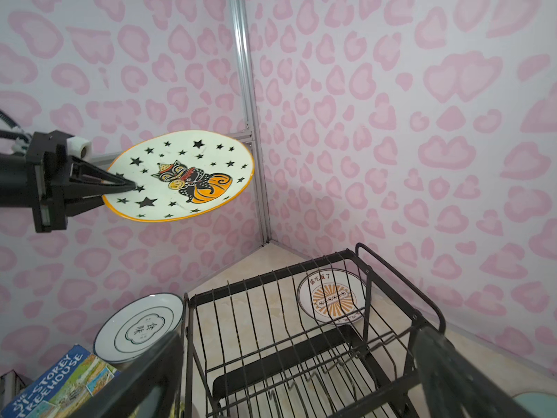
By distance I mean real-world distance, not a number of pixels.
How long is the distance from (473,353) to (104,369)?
0.765 metres

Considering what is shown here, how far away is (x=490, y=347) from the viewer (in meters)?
0.463

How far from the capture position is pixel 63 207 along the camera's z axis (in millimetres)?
311

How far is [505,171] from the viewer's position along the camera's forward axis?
39.5 centimetres

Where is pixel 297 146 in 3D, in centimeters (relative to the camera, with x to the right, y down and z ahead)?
(6.4, -18.6, 74.6)

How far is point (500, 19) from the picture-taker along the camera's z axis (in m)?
0.354

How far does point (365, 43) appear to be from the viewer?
0.516 meters

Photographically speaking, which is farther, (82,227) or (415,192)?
(82,227)

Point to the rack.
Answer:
(290, 326)

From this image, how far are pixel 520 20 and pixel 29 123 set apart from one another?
2.981 feet

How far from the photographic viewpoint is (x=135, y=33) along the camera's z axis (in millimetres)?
599

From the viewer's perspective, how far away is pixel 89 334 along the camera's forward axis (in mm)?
667

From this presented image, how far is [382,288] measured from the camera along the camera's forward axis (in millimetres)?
329

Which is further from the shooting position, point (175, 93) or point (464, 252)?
point (175, 93)

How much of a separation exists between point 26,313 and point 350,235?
807 millimetres

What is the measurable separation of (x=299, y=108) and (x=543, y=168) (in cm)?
55.5

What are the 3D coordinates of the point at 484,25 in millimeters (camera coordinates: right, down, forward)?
(349, -291, 368)

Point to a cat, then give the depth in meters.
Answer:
(182,178), 0.388 meters

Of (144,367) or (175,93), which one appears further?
(175,93)
